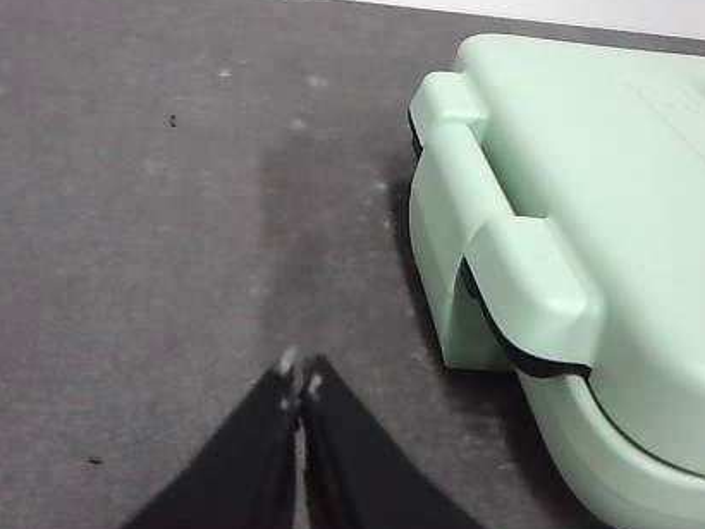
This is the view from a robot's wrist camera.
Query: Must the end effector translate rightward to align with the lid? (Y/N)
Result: Y.
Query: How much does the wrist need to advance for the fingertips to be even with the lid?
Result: About 0.11 m.
